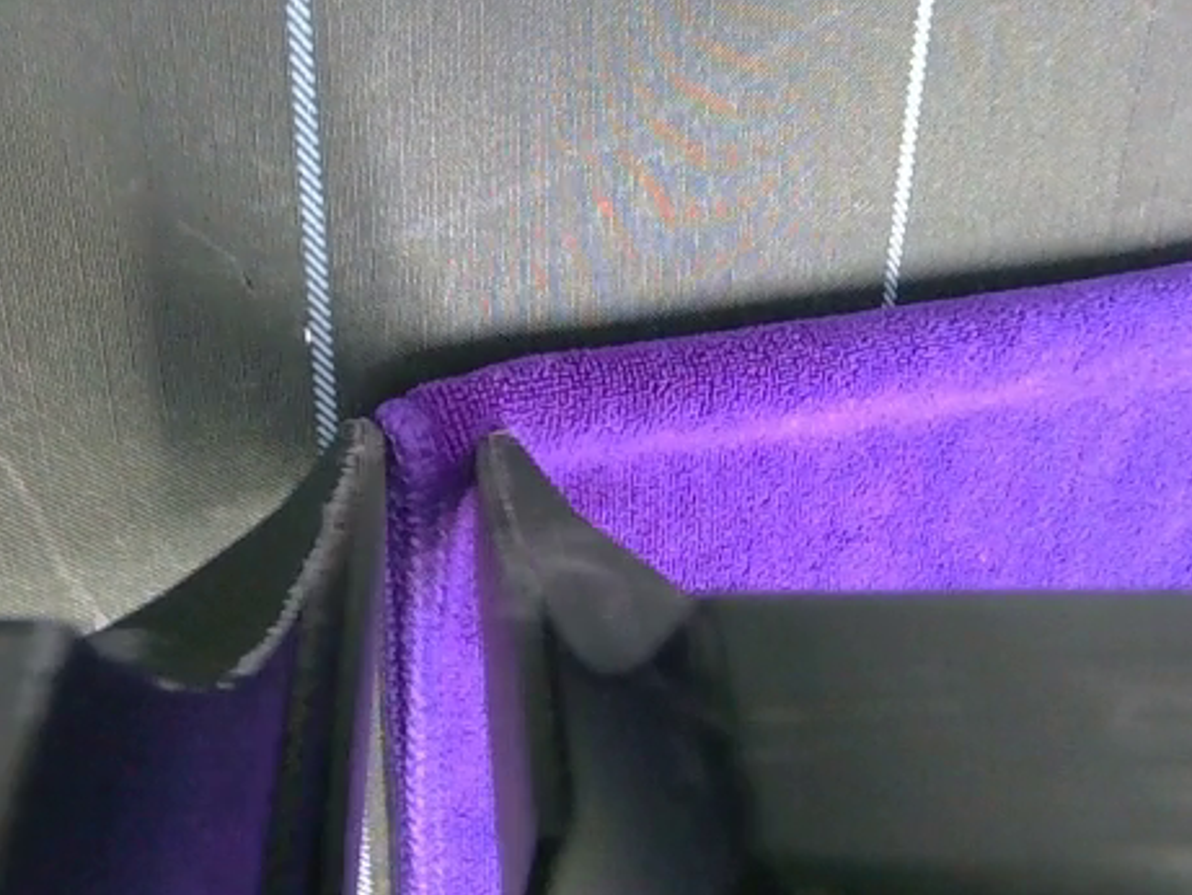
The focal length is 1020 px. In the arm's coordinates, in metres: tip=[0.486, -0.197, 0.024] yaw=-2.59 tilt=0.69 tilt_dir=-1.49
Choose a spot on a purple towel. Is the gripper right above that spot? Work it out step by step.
Purple towel: at (1064, 435)
Spot straight below the gripper: (427, 450)
Offset right in the picture ~ 0.134 m
Offset up in the picture ~ -0.017 m
Picture right, in the arm's axes = (cos(yaw), sin(yaw)) = (cos(-2.59), sin(-2.59)) = (-0.852, -0.524)
Picture up, in the arm's axes = (-sin(yaw), cos(yaw)) = (0.524, -0.852)
Move = offset right * picture right + offset up * picture up = 0.134 * (-0.852, -0.524) + (-0.017) * (0.524, -0.852) = (-0.123, -0.056) m
Target = tip + move = (0.486, -0.197) + (-0.123, -0.056) = (0.363, -0.253) m
Distance to move = sqrt((-0.123)**2 + (-0.056)**2) = 0.135 m
Lined up (within 0.02 m)? 0.135 >= 0.02, so no
